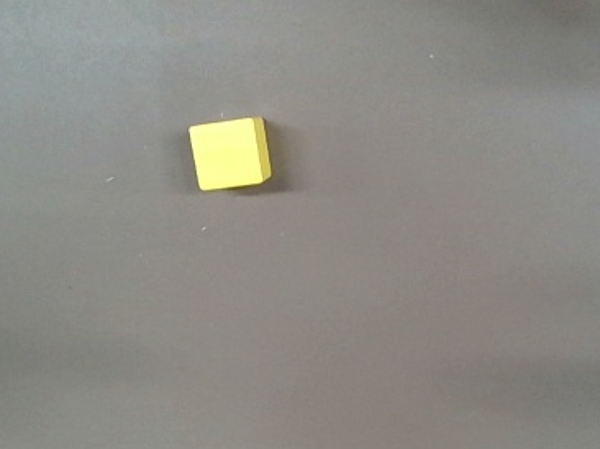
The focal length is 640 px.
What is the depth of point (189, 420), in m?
0.59
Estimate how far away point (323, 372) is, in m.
0.57
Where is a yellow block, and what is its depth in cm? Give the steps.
Pixel: (231, 158)
Opposite edges: (193, 159), (266, 149)
Apparent span = √((266 − 193)² + (159 − 149)²) = 74 px
Actual span ≈ 5.5 cm
Depth = focal length × actual span ÷ apparent span = 640 × 5.5 ÷ 74 = 47.6 cm
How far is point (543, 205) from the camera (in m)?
0.52
